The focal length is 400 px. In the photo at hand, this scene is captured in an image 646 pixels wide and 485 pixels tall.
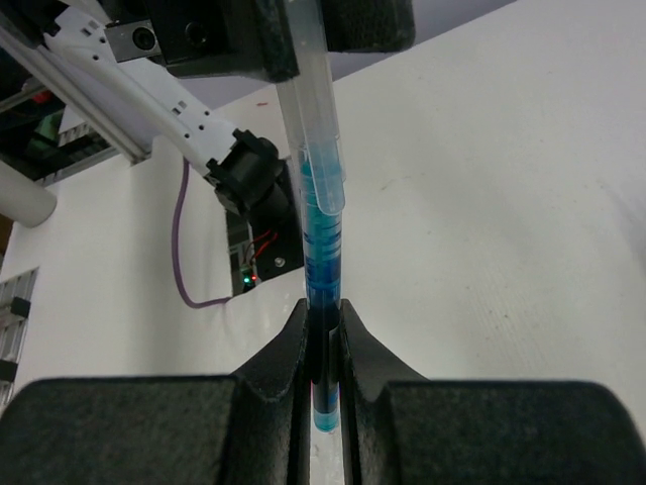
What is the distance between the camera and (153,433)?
31mm

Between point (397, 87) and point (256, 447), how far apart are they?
2.187 ft

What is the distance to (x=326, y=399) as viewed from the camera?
5.24 inches

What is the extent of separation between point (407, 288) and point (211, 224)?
0.327 m

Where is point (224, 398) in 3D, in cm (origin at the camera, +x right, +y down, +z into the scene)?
(-0.9, 1.3, 3.3)

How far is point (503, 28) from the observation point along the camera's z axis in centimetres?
61.9

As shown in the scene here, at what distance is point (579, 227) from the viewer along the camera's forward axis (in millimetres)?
437

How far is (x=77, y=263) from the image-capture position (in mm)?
689

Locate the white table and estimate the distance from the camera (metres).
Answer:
[505,203], 0.480 metres

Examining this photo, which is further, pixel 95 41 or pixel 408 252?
pixel 408 252

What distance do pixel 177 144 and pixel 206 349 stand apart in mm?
258

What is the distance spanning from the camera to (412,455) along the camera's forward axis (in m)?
0.030

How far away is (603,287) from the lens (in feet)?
1.316

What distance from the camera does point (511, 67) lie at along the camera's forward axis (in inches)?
22.75

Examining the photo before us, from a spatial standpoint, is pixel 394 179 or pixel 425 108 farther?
pixel 425 108

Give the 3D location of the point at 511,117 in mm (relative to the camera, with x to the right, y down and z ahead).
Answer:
(245, -178, 536)

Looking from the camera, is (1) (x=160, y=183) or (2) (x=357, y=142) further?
(1) (x=160, y=183)

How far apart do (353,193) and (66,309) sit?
1.661 ft
